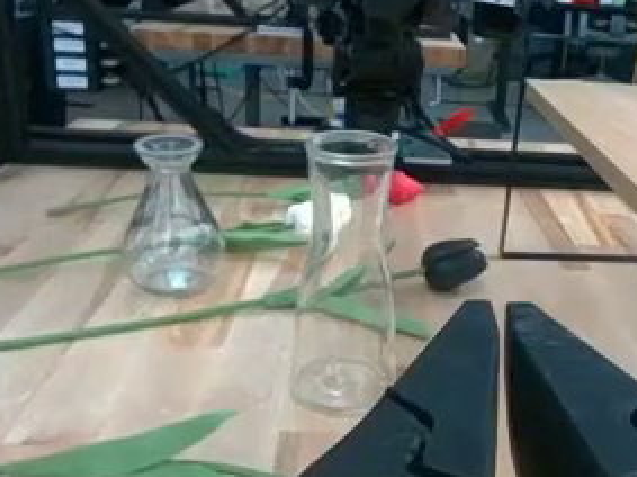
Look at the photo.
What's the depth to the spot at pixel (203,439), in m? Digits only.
0.380
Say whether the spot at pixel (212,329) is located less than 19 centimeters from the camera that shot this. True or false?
false
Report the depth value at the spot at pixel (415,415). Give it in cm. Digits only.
7.1
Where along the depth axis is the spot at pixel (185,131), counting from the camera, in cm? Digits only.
80.3
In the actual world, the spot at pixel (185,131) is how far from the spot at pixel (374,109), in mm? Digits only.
208
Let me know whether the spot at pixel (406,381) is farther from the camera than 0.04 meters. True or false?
true
